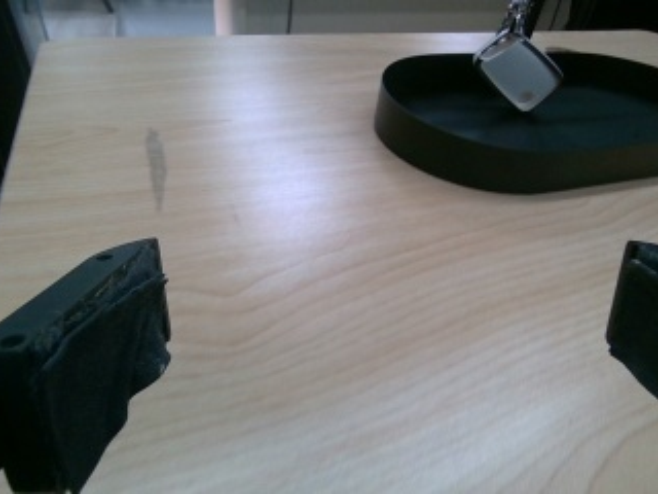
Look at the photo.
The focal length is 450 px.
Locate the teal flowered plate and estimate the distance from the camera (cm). not visible
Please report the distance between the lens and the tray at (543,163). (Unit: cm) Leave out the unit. 25.2
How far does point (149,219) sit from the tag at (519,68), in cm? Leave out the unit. 27.9
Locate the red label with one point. no red label in this image
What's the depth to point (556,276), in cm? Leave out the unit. 21.0
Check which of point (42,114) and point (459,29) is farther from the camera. point (459,29)
